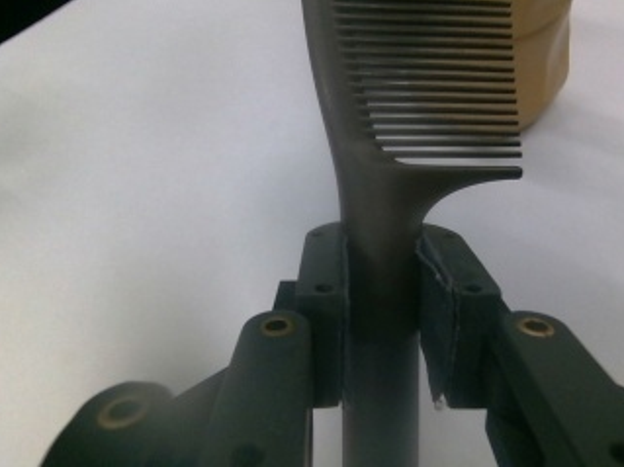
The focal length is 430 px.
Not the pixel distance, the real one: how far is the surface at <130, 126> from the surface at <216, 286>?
15.5 cm
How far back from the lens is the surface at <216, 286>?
21.5 cm
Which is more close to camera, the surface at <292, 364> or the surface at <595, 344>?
The surface at <292, 364>
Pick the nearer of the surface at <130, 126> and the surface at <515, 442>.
The surface at <515, 442>
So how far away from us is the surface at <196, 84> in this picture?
31.1 cm
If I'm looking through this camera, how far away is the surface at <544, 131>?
21.6 cm
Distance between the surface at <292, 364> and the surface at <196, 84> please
29.1 cm
